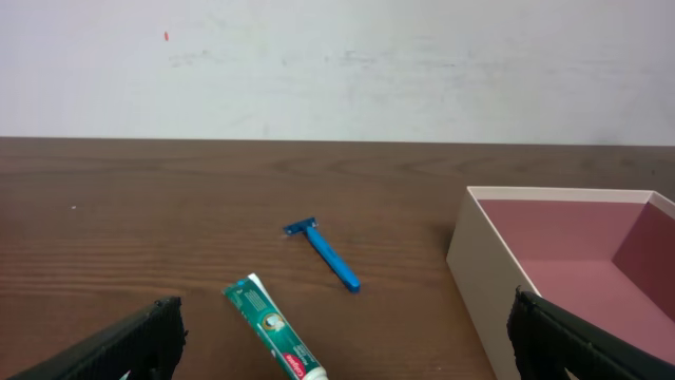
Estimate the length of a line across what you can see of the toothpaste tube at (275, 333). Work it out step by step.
Actual size: about 2.2 cm
Edge pixels: (264, 342), (289, 324)
Apparent size = sqrt((289 - 264)^2 + (342 - 324)^2) = 31 px
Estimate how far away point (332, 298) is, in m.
0.317
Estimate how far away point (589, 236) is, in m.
0.356
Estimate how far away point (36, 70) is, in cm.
52.4
